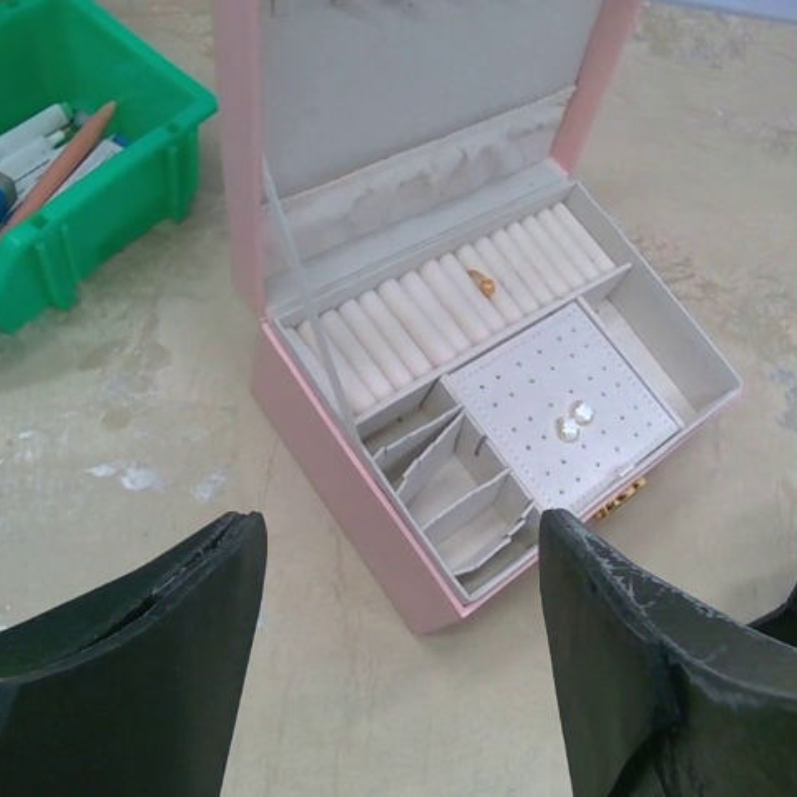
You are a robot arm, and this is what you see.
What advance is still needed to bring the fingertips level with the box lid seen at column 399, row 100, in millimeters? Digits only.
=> 241
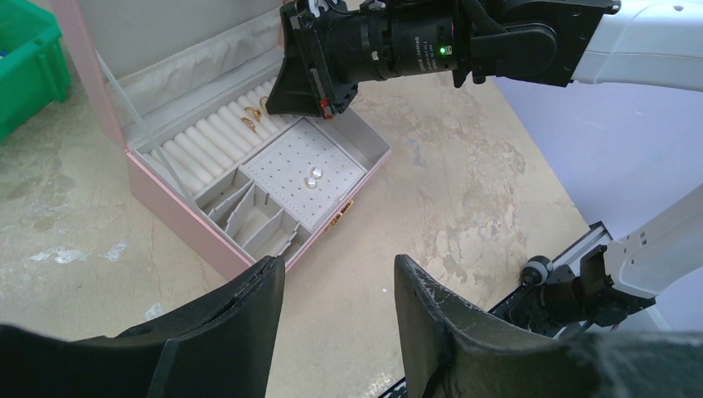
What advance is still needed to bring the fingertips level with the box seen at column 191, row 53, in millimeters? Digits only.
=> 231
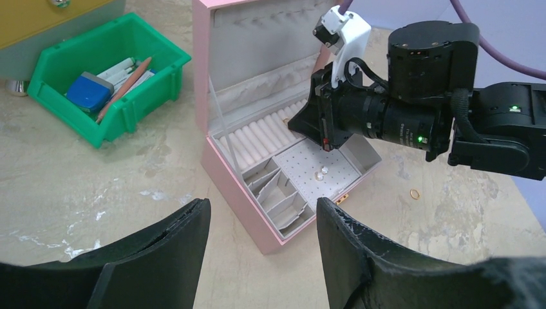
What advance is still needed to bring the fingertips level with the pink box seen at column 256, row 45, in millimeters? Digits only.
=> 243
